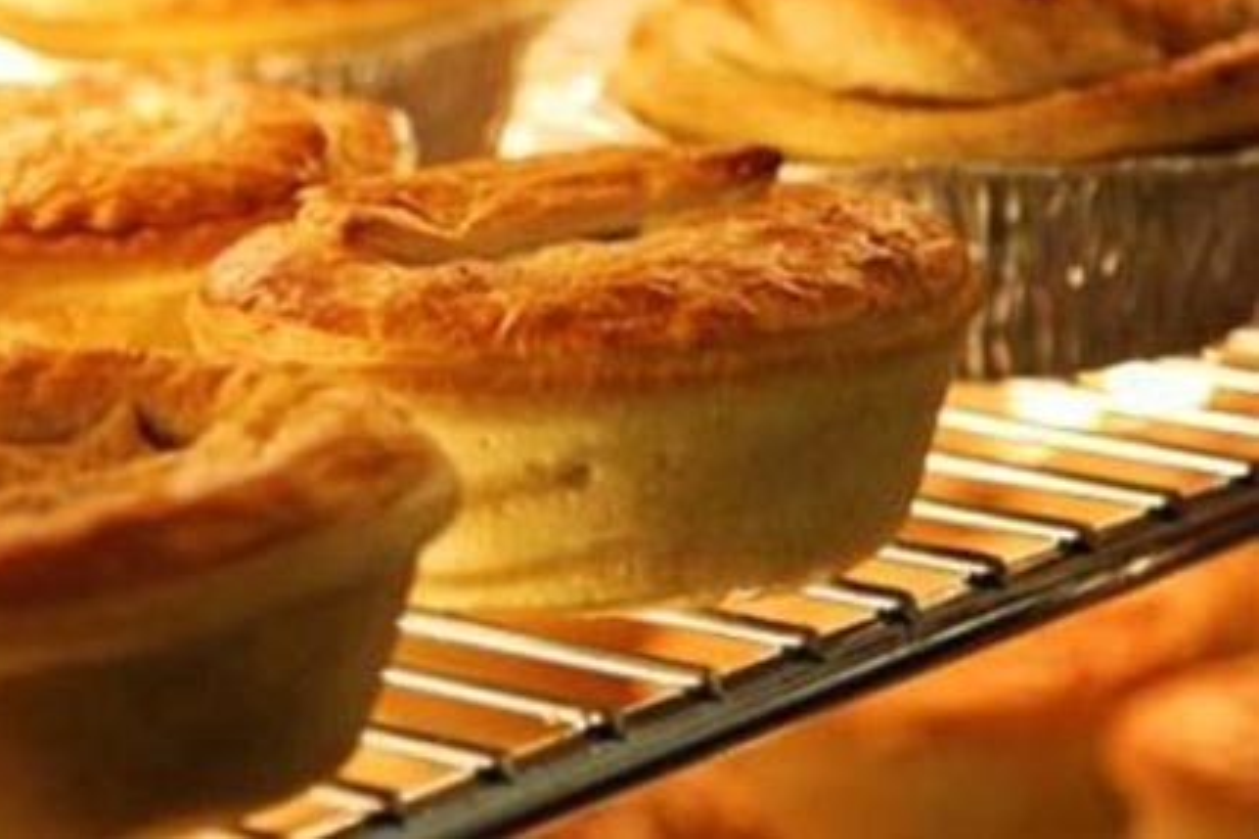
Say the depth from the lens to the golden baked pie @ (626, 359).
89.1 cm
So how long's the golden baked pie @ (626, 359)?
11.2 cm
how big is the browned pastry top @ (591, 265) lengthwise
11.4 cm
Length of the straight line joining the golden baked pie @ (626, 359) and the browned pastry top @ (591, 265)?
2.9 cm
